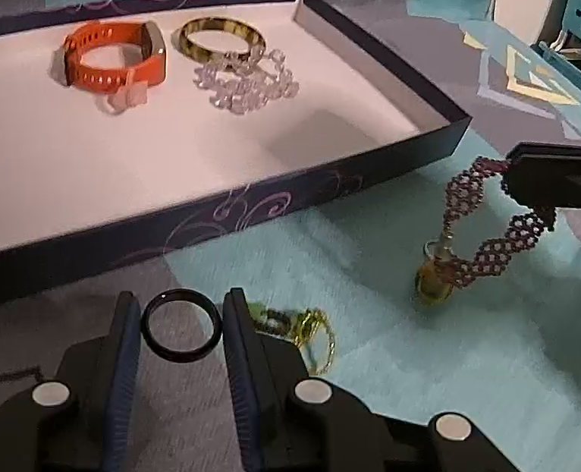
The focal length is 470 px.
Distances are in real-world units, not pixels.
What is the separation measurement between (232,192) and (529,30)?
35.10 inches

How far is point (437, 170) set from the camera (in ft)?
0.928

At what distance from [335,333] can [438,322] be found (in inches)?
2.11

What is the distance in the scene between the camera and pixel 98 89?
0.771 ft

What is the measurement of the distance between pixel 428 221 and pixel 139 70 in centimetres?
18.0

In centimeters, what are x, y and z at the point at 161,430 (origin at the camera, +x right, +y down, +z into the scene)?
(-4.0, 6.7, 14.4)

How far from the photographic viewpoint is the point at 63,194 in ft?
0.625

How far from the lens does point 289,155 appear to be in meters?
0.251

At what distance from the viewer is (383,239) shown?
0.231 meters

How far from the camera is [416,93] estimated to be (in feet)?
0.995

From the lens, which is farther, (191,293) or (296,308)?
(296,308)

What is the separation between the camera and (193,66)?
0.283 meters

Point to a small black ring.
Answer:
[181, 325]

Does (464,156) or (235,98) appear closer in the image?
(235,98)

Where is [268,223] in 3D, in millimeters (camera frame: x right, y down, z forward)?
(-10, -6, 217)

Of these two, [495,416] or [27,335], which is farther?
[495,416]

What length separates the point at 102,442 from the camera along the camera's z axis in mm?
70

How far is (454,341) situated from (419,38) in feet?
1.071
